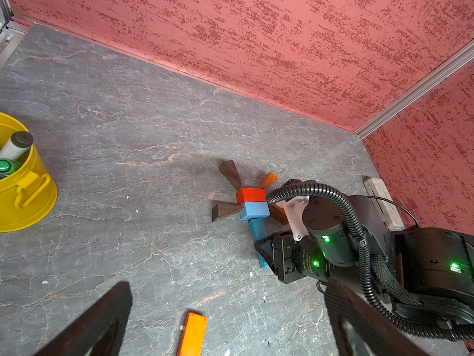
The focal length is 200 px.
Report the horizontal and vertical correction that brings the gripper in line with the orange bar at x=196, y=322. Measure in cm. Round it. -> Left: 5 cm and down: 22 cm
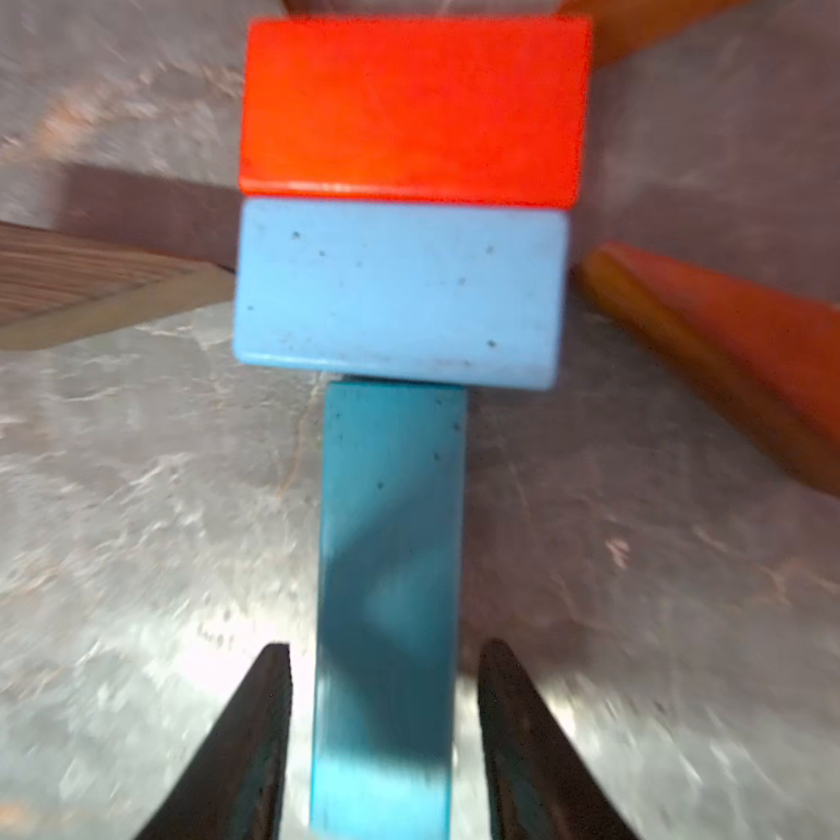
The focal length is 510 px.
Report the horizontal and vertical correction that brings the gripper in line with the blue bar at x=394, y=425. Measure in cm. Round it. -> Right: 0 cm and up: 4 cm
